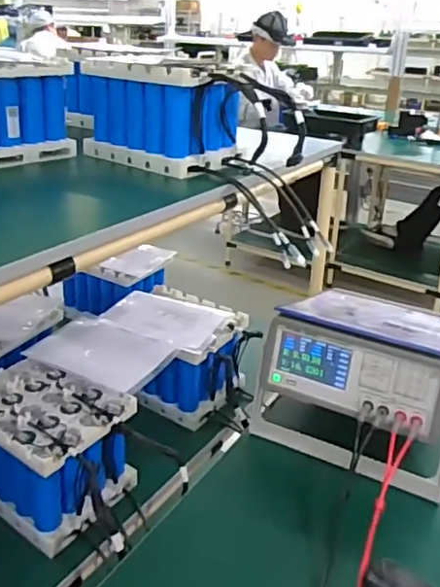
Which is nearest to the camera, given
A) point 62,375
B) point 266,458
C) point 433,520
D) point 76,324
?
point 433,520

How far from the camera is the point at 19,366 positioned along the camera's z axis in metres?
0.97

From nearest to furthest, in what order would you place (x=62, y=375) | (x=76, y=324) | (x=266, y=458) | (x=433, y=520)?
(x=433, y=520) < (x=266, y=458) < (x=62, y=375) < (x=76, y=324)

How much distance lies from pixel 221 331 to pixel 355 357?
37.4 centimetres

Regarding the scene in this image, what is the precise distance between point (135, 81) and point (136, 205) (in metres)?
0.20

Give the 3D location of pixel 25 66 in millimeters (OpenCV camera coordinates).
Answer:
(-308, -358, 861)

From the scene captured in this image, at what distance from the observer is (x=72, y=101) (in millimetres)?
1188

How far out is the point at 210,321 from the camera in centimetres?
109.4

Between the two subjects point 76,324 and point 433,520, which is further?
point 76,324

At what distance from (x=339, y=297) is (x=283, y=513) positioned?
1.167 feet

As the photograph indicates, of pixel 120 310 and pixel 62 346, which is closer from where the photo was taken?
pixel 62 346

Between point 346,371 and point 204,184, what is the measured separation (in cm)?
36.4

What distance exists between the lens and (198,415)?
1.09 metres

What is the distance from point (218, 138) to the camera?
0.92 metres

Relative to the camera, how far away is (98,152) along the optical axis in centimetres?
95.6

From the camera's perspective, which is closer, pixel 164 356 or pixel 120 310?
pixel 164 356

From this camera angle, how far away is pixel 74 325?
107.1cm

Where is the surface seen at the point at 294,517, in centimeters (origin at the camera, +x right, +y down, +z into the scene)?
(9.3, 27.9, 75.9)

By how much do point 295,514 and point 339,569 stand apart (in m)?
0.12

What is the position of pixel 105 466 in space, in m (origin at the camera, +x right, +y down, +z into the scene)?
(-0.174, 0.257, 0.892)

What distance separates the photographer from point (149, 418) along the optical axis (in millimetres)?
1036

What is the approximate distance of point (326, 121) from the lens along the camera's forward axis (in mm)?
2795

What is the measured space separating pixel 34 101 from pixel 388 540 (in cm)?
79.4
